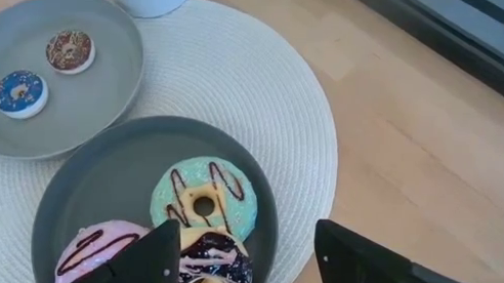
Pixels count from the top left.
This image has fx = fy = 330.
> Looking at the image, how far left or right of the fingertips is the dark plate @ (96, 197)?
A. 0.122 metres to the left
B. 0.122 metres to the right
A. 0.122 metres to the left
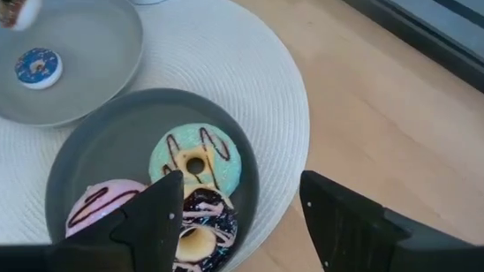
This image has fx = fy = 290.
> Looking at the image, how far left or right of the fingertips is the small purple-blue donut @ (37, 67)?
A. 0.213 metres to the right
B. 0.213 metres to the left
B. 0.213 metres to the left
